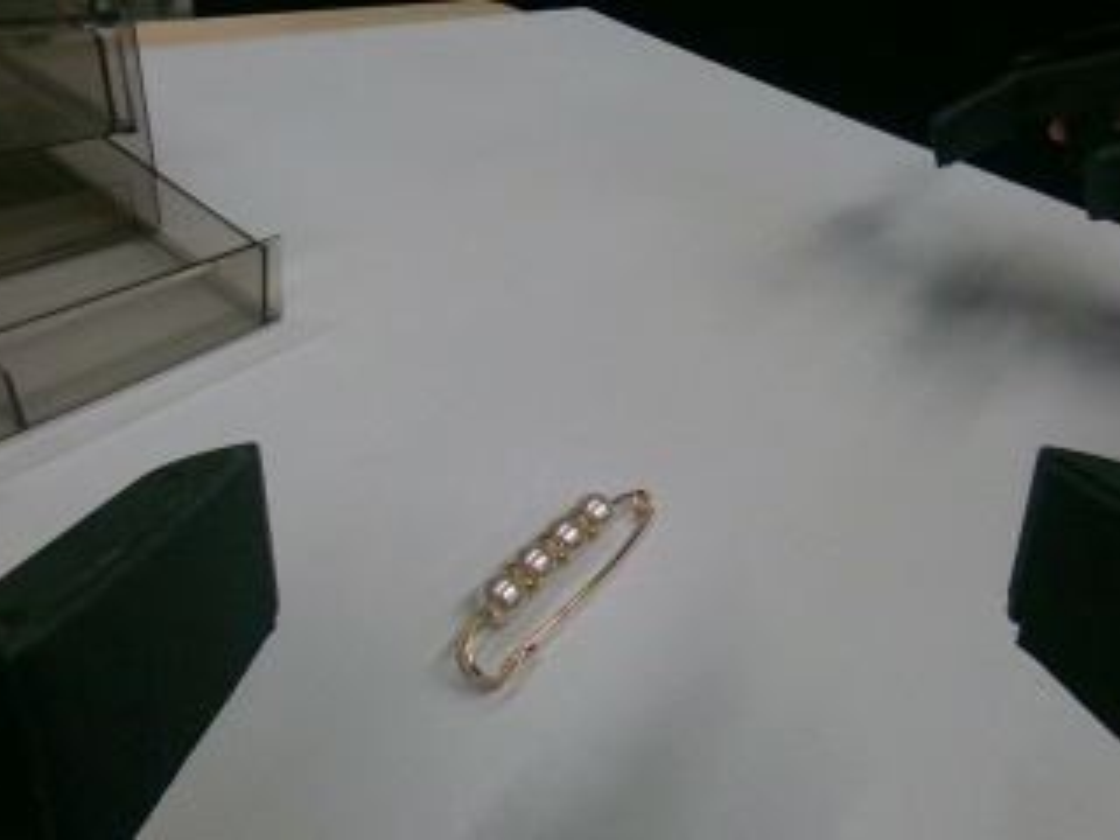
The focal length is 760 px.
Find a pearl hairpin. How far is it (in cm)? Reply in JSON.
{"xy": [575, 530], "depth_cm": 19.9}
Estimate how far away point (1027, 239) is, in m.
0.450
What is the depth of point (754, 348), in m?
0.298
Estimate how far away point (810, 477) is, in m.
0.247
